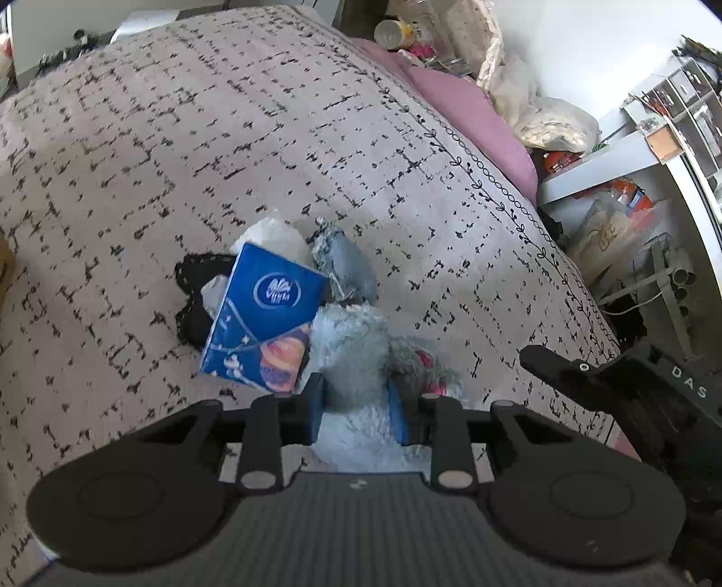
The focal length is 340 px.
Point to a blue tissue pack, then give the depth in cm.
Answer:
(264, 316), 16.1 cm

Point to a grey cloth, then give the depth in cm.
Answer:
(345, 259), 19.0 cm

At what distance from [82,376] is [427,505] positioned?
0.621ft

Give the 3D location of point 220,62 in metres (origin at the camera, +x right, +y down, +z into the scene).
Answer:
(-0.136, -0.238, 0.253)

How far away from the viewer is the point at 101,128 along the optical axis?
187mm

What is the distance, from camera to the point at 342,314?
0.516ft

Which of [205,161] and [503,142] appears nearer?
[205,161]

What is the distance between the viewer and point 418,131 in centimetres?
32.0

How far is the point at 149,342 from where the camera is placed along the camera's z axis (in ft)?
0.538

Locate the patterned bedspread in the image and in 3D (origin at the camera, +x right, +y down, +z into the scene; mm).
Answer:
[226,135], at (-105, -134, 233)

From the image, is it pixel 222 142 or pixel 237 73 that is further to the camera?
pixel 237 73

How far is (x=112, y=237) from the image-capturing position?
0.174 m

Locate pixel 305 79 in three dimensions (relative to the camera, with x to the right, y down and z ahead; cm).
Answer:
(-5.2, -22.6, 28.5)

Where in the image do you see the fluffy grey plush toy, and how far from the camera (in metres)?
(350, 343), 0.147 metres

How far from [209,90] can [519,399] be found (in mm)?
381

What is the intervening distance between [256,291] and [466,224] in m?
0.220

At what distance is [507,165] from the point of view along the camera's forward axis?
1.311ft

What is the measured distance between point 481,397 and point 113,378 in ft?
0.799

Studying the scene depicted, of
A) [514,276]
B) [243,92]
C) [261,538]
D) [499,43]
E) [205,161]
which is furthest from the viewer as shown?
[499,43]

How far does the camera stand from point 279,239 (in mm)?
191

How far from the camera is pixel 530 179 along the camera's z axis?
40.9 centimetres
